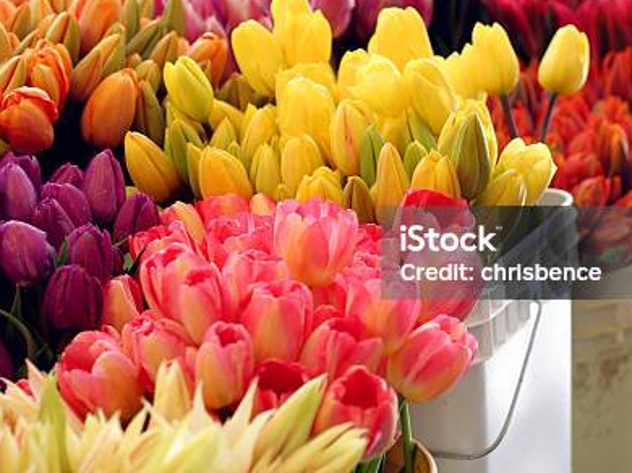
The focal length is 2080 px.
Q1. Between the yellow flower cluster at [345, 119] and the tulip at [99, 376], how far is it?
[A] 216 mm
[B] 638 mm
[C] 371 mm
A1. C

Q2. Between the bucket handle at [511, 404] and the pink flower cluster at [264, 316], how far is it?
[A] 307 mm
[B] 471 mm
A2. B

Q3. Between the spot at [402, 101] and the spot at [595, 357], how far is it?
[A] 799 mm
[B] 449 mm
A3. A

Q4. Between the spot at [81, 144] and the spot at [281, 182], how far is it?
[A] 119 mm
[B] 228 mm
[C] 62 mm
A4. B

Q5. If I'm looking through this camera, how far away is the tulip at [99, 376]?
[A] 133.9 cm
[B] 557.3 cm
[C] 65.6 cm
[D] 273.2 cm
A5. A

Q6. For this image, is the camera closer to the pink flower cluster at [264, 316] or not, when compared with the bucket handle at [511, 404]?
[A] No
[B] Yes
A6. B

